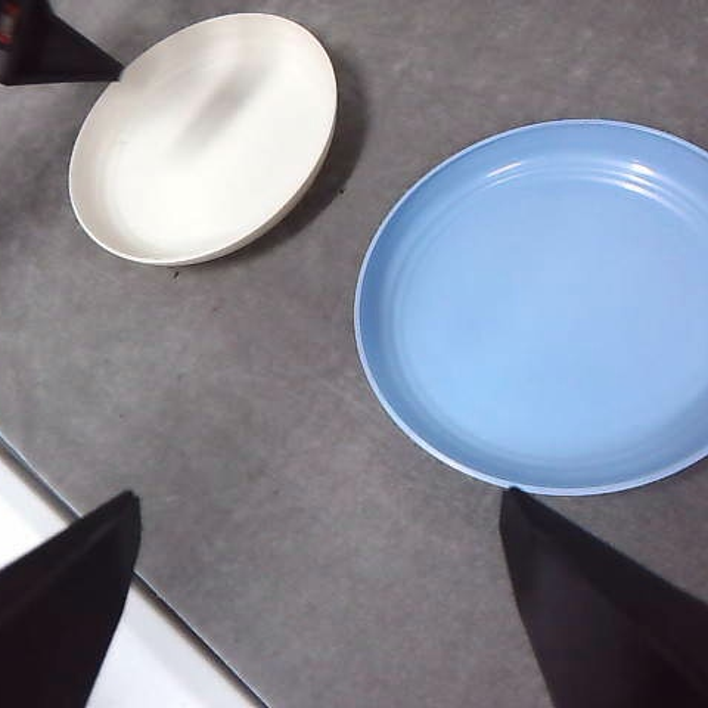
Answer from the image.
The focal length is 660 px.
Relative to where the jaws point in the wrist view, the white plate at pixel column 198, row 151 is 1.3 inches up.
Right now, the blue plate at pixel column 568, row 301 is 10.2 inches from the gripper tips.
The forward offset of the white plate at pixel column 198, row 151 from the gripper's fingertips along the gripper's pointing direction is 15.1 inches.
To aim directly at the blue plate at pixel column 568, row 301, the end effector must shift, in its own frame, down.
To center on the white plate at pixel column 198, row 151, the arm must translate left.
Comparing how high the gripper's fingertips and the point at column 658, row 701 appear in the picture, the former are higher.
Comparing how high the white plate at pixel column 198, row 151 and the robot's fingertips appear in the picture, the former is higher.
